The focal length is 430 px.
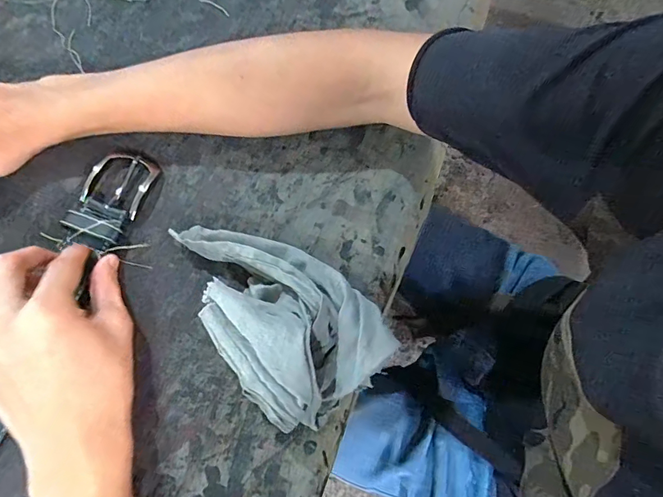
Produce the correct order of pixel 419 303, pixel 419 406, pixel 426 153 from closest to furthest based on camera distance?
pixel 426 153 < pixel 419 406 < pixel 419 303

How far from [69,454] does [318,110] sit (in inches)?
10.07

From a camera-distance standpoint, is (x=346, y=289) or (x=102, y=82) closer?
(x=346, y=289)

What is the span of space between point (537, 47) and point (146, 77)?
0.838 feet

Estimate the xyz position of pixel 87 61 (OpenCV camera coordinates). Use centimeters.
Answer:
(-20.8, -15.9, 36.5)

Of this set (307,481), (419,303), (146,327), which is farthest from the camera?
(419,303)

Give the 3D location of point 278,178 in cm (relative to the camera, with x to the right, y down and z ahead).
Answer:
(-4.2, -5.5, 33.5)

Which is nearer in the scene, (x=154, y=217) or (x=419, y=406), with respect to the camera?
(x=154, y=217)

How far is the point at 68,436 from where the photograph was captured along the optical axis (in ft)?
0.752

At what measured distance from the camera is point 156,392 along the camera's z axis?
286 millimetres

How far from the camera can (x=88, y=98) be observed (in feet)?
0.988

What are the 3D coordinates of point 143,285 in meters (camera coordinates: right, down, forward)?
(-0.134, 0.026, 0.306)

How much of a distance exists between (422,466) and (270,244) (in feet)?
1.079

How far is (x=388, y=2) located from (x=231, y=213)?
0.242 meters

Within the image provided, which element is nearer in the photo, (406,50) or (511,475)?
(406,50)

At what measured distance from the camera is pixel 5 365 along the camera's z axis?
0.751 ft

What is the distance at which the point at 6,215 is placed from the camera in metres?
0.321

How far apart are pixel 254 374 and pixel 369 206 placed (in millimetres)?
151

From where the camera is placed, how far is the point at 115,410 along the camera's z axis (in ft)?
0.811

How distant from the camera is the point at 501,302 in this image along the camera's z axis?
20.77 inches

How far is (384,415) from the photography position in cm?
49.2

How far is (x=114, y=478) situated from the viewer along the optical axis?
0.232 metres

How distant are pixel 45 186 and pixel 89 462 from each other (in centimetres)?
20.9
